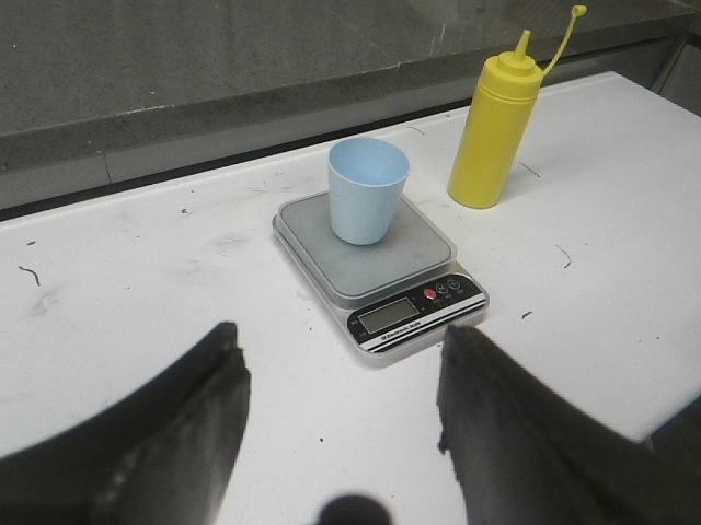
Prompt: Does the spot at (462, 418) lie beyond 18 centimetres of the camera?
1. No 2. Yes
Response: 1

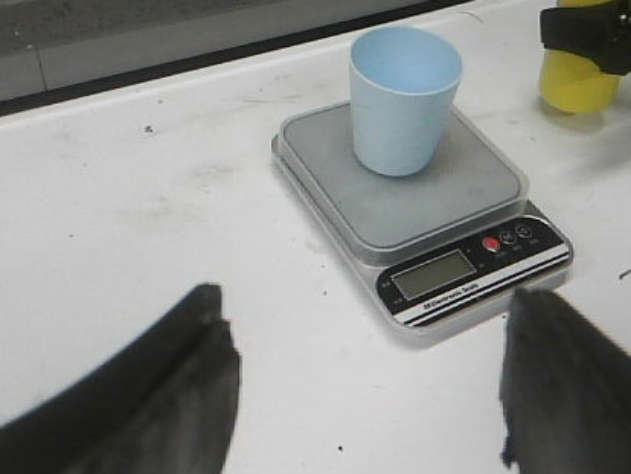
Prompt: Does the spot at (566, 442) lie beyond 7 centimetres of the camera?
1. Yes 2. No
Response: 1

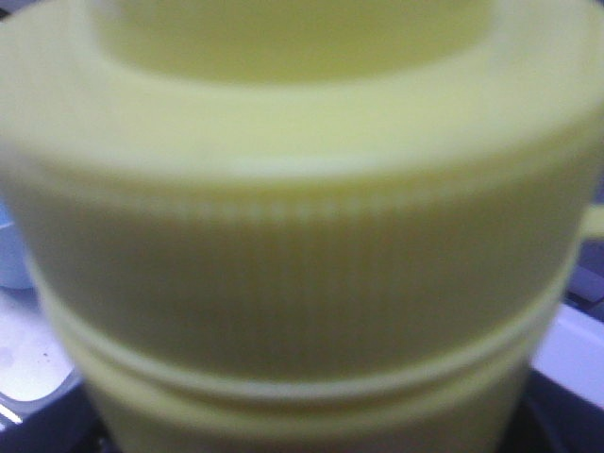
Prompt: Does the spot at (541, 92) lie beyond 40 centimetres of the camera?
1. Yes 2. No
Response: 2

